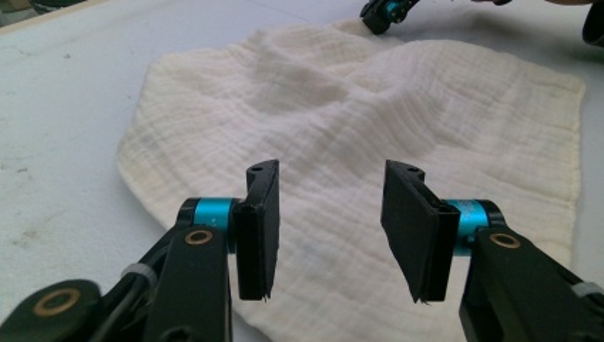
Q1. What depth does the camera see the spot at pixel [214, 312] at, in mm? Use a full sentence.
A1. Seen from the camera, the spot at pixel [214, 312] lies at a depth of 50mm.

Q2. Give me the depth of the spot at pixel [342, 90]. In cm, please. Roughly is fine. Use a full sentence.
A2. The spot at pixel [342, 90] appears at a camera distance of 23cm.

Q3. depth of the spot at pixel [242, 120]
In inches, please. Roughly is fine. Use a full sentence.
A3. The estimated depth of the spot at pixel [242, 120] from the camera is 9in.

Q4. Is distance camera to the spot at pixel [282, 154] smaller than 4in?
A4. No.

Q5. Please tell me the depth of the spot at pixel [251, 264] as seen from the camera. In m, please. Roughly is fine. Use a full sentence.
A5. Looking through the camera, the spot at pixel [251, 264] is about 0.08m away.

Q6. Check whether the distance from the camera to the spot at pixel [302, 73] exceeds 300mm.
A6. No.

